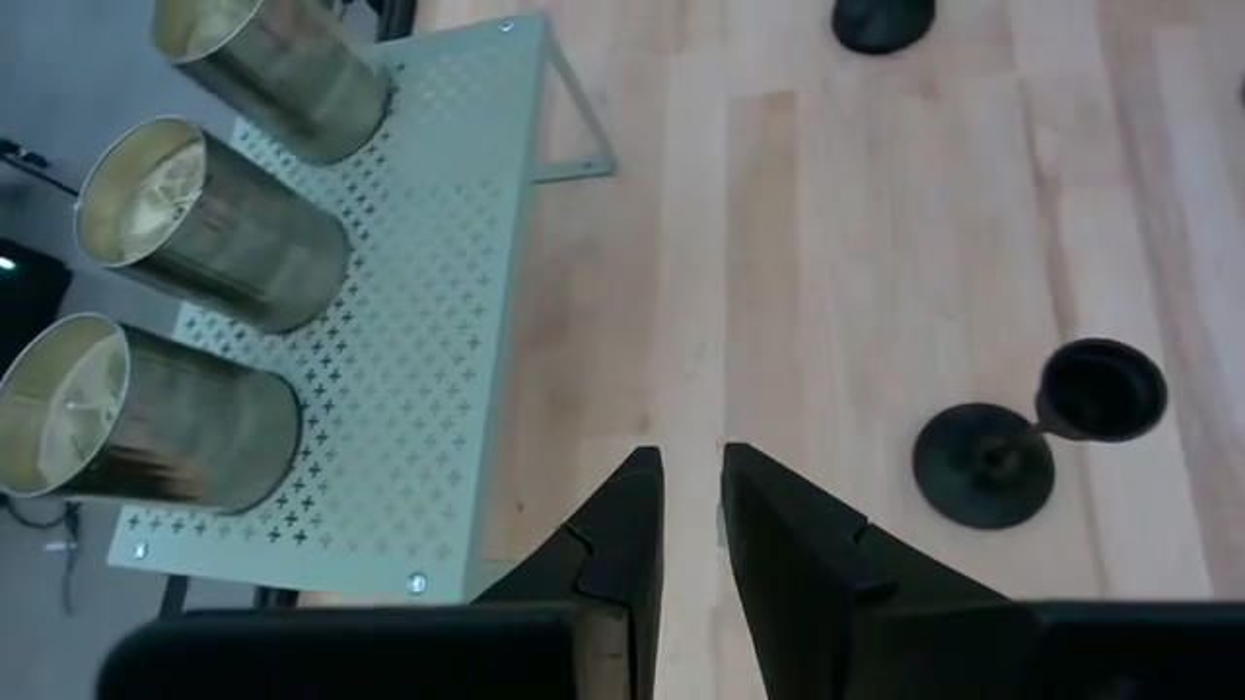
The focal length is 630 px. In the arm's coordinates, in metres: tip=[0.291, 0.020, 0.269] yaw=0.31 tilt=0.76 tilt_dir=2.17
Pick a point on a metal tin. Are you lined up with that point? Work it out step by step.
Metal tin: at (183, 440)
Spot straight below the gripper: (775, 559)
Gap right in the picture ≈ -0.227 m
Gap up in the picture ≈ 0.039 m
Picture right, in the arm's axes = (cos(yaw), sin(yaw)) = (cos(0.31), sin(0.31)) = (0.952, 0.305)
Picture up, in the arm's axes = (-sin(yaw), cos(yaw)) = (-0.305, 0.952)
Move = gap right · picture right + gap up · picture up = -0.227 · (0.952, 0.305) + 0.039 · (-0.305, 0.952) = (-0.228, -0.032) m
Goal = tip + move = (0.291, 0.020) + (-0.228, -0.032) = (0.063, -0.012) m
Distance to move = √((-0.228)² + (-0.032)²) = 0.230 m
Lined up (within 0.02 m)? 0.230 ≥ 0.02, so no
